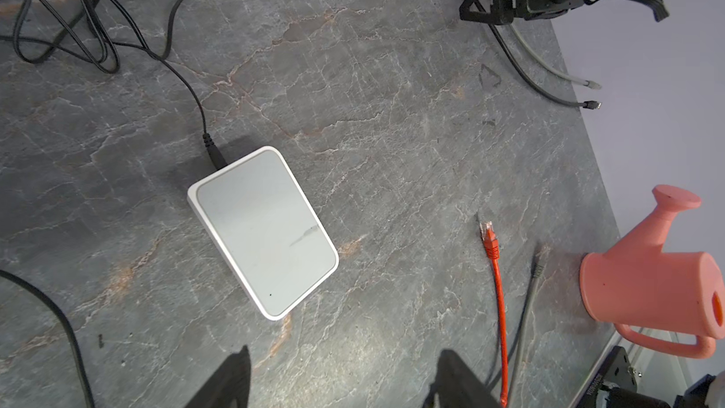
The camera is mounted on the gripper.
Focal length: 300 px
With left and right reversed by mistake, which of the black power lead @ 19,281 or the black plug @ 217,159 would be picked as 'the one on the left'? Format: JSON
Answer:
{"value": "the black plug"}
If the gripper must move away from the black power lead @ 19,281, should it shift left or right in this view? Format: JSON
Answer:
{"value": "right"}
Taking x to grow rightward, would the offset dx = x_object - x_centre for the black plug @ 217,159 be negative or positive? Format: JSON
Answer:
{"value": "negative"}
